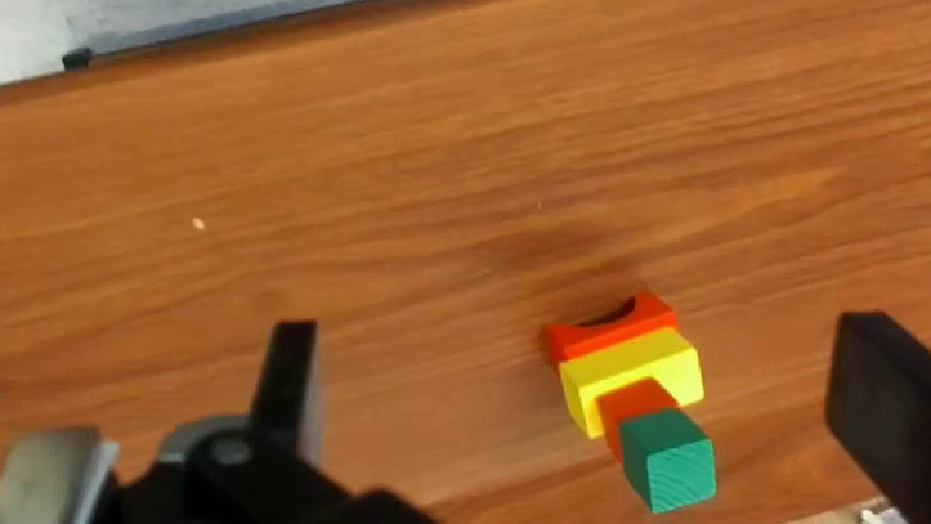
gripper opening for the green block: 4 centimetres.
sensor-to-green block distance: 41 centimetres.
